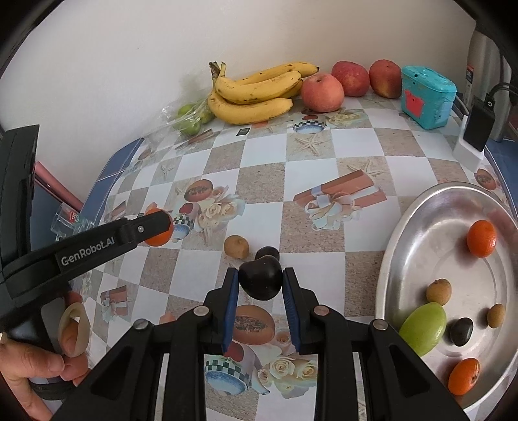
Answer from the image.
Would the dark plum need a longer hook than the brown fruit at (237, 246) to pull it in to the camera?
No

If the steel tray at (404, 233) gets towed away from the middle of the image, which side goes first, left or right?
Right

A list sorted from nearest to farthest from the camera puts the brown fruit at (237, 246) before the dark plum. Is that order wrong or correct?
Wrong

